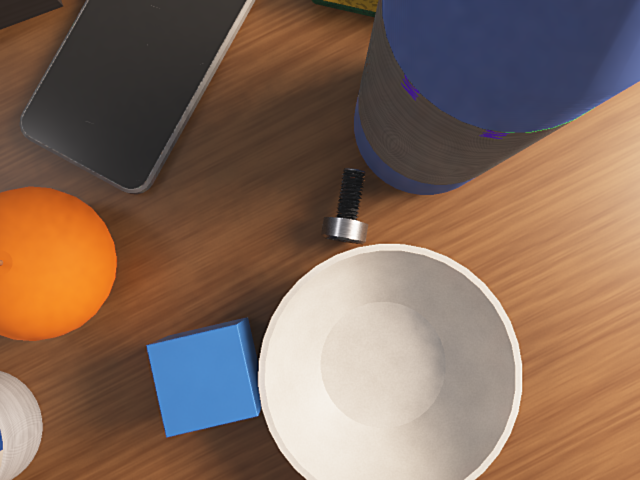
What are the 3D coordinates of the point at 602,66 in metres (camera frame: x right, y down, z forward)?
(0.060, -0.037, 0.132)

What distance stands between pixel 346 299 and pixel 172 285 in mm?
91

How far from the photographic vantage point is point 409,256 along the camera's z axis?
0.29m

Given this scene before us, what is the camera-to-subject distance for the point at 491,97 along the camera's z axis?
0.494 feet

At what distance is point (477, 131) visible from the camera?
18.1 centimetres

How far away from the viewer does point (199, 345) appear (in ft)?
0.92

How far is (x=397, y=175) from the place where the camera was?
294 millimetres

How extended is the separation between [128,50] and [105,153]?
5.5cm

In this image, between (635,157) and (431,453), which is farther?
(635,157)

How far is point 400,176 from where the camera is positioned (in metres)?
0.29

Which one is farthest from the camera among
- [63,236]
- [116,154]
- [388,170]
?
[116,154]

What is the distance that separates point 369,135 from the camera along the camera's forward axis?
0.907ft

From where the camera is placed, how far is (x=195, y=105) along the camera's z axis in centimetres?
32.5

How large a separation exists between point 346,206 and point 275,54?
92 millimetres

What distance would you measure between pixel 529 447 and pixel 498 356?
61 millimetres

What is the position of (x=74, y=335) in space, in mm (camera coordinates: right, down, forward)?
(-127, 50, 323)

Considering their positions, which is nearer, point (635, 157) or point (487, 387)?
point (487, 387)

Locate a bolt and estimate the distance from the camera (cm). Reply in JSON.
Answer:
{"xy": [347, 211], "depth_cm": 31.0}
